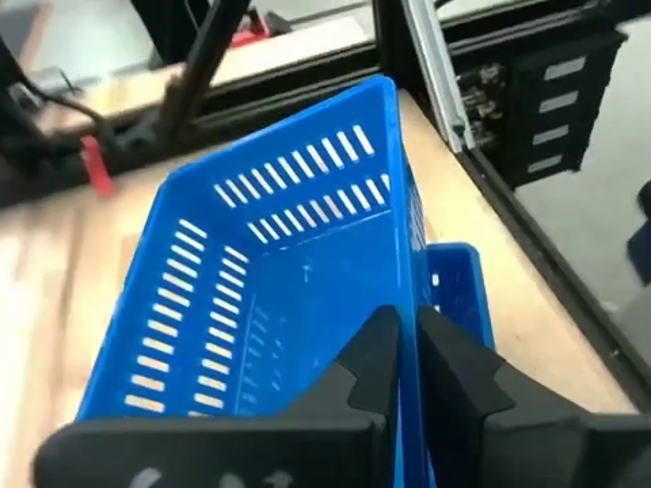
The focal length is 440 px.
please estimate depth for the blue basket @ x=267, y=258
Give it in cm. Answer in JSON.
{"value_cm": 23.3}
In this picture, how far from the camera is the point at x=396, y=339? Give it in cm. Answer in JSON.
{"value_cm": 8.4}
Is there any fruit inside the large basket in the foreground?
No, there is no fruit inside the large basket.
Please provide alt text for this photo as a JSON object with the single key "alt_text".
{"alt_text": "A black gripper holds the edge of a blue slotted plastic basket above a light wooden surface, with dark metal framing in the background."}
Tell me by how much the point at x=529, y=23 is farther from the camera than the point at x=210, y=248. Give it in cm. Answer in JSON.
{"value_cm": 20.4}
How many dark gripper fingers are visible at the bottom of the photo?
Two gripper fingers
